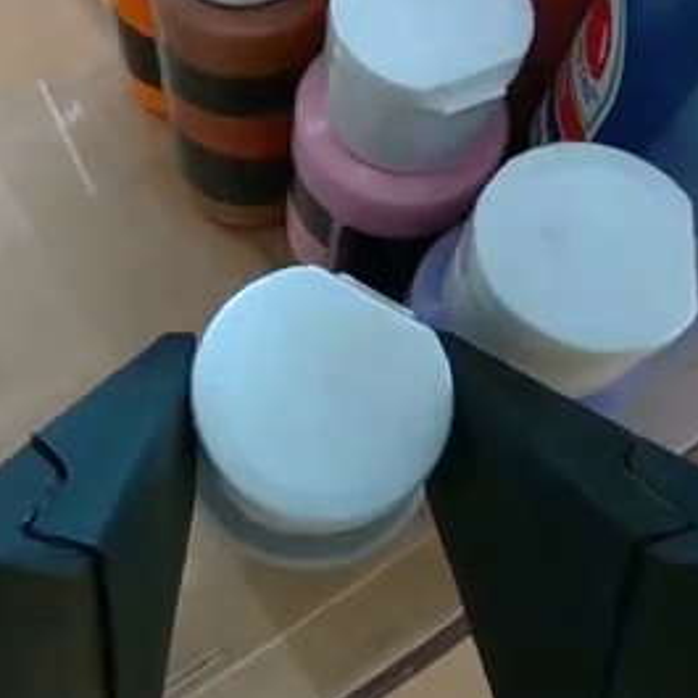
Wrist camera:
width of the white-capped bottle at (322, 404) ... 2.6 centimetres
